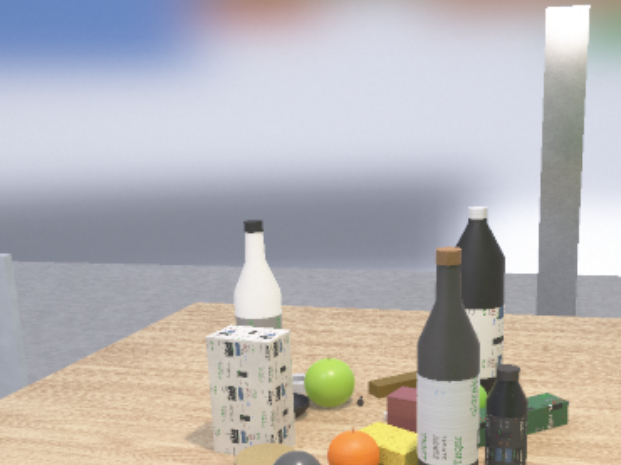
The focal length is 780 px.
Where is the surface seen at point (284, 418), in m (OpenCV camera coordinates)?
(-0.037, 0.262, 1.067)

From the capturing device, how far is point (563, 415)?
1.121 meters

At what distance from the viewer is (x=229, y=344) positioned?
1.047 metres

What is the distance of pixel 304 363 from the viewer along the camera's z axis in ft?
4.878

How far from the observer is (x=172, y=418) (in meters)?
1.223

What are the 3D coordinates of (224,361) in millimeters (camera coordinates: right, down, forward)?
(-118, 179, 1055)

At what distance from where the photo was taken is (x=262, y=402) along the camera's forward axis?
103.8cm

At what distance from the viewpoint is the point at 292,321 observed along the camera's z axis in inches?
71.56

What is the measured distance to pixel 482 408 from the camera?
110.7cm

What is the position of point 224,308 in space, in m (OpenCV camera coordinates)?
(-0.220, 0.199, 1.983)

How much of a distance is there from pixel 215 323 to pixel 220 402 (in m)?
0.770

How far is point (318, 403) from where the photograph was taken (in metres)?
1.232

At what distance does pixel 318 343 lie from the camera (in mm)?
1624

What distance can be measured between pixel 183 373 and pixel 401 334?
0.485 metres
